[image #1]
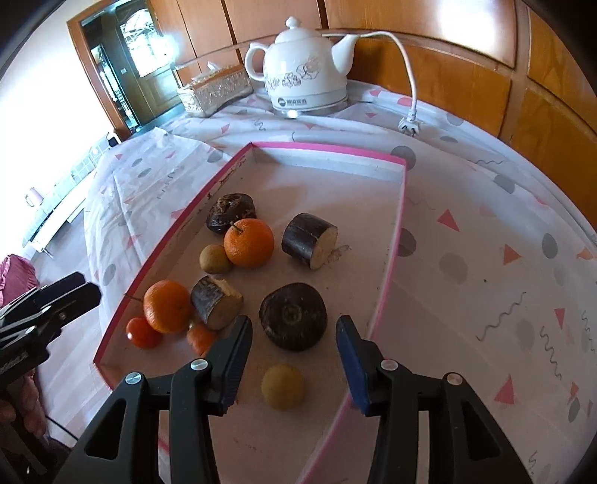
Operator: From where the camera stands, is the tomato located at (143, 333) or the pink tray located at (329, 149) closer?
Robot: The tomato.
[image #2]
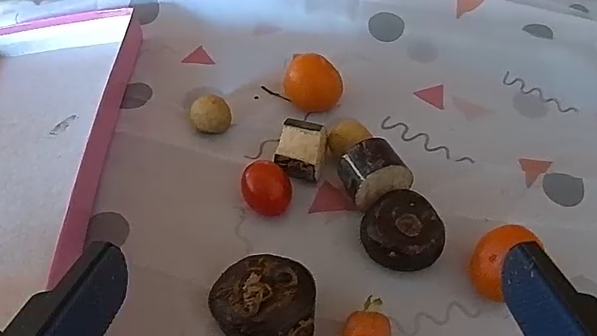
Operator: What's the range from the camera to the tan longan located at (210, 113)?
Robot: 285 millimeters.
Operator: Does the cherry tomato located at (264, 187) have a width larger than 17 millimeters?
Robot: Yep.
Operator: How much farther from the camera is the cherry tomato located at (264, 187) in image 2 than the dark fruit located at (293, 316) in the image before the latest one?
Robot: 102 millimeters.
